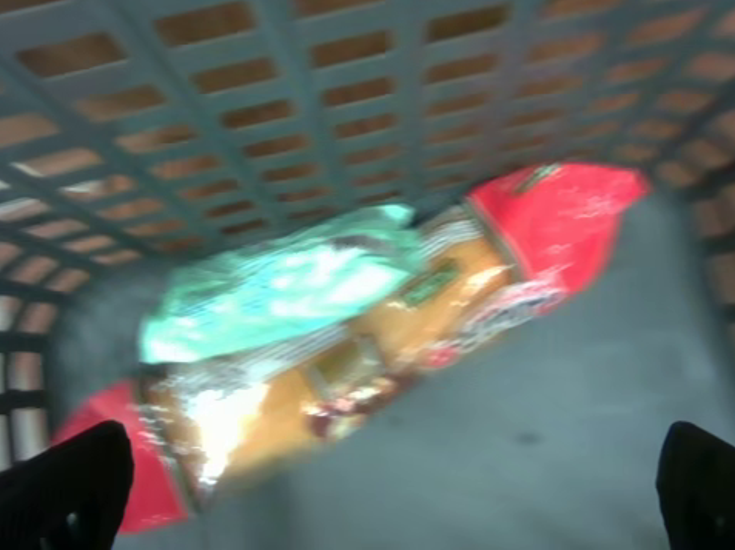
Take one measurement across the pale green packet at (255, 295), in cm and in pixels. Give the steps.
Real size: about 13.0 cm
Edges: (144, 331), (421, 244)
Size in pixels = sqrt((421 - 144)^2 + (331 - 244)^2) = 290 px
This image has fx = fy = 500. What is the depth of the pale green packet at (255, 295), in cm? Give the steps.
Depth = focal length * real size / size in pixels = 500 * 13.0 / 290 = 22.4 cm
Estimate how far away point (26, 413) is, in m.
0.255
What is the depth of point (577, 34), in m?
0.165
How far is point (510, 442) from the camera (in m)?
0.264
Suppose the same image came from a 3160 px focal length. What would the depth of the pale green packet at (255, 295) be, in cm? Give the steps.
Depth = focal length * real size / size in pixels = 3160 * 13.0 / 290 = 141.7 cm
